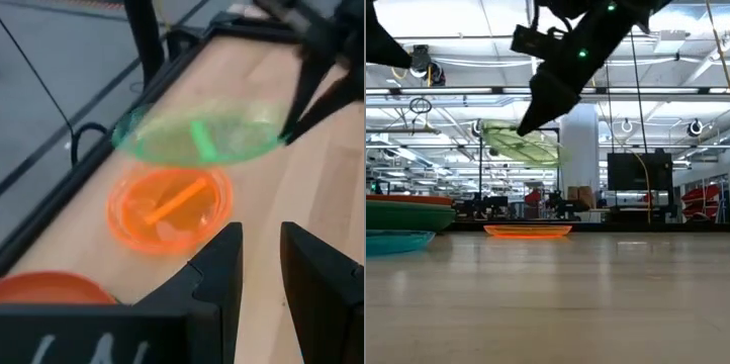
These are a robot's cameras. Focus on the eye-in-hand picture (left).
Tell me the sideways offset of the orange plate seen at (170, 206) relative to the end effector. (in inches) left 3.5 in
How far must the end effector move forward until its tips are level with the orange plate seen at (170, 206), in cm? approx. 29.3 cm
